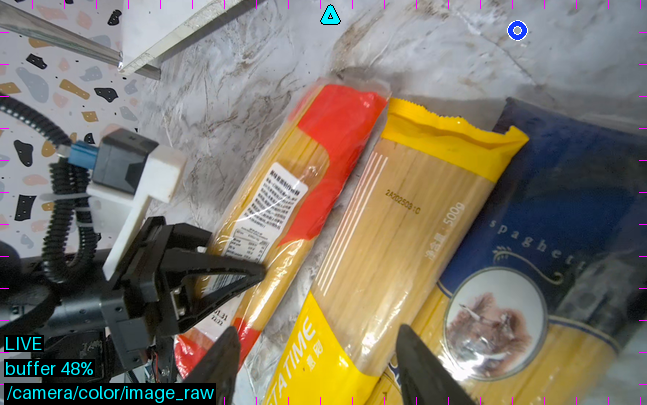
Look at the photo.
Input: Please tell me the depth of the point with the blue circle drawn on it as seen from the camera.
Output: I'd say 14.6 centimeters.
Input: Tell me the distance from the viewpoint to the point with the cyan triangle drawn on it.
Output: Roughly 23.2 centimeters from the viewpoint.
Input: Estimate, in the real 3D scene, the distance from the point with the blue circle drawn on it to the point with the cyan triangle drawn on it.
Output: About 15.6 centimeters.
